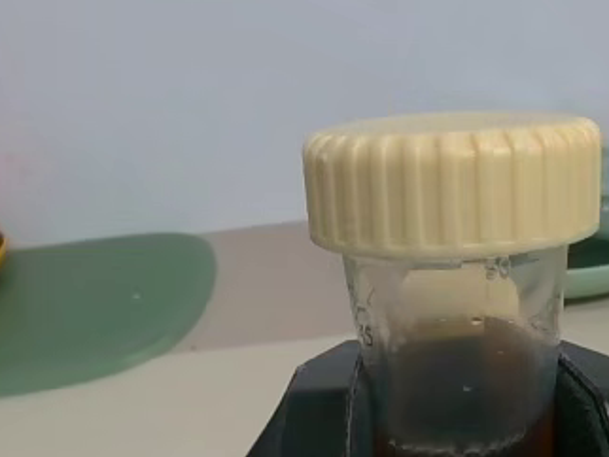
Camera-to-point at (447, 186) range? 71mm.
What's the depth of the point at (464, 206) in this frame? 71mm.
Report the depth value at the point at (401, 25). 504mm.
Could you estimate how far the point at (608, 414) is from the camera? 71mm.
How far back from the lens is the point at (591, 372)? 79mm.
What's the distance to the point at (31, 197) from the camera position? 549mm.
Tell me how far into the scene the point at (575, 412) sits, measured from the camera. 76mm.
